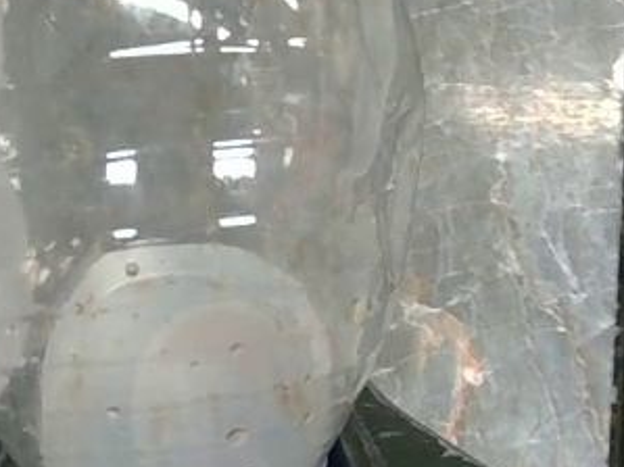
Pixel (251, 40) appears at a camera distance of 8.0 centimetres.
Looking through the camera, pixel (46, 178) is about 7.5 centimetres away.
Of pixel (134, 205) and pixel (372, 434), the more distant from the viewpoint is pixel (372, 434).
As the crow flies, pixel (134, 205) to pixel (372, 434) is 4.2 centimetres.
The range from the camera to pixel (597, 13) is 30.7 centimetres.
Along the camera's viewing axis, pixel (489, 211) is 30.6 centimetres out.
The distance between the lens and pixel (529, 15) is 30.9 centimetres.
